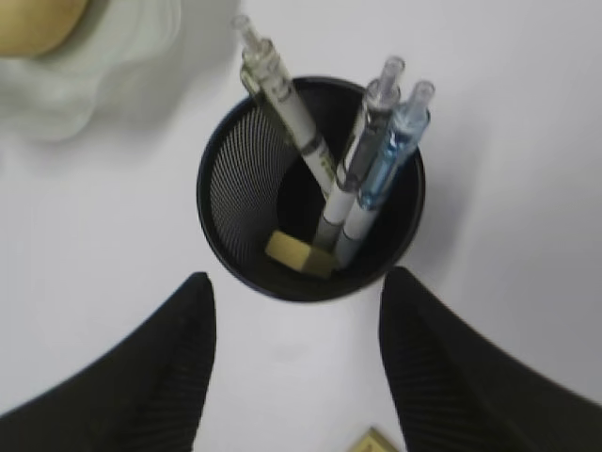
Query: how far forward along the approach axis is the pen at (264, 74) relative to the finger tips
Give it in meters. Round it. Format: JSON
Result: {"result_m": 0.06}
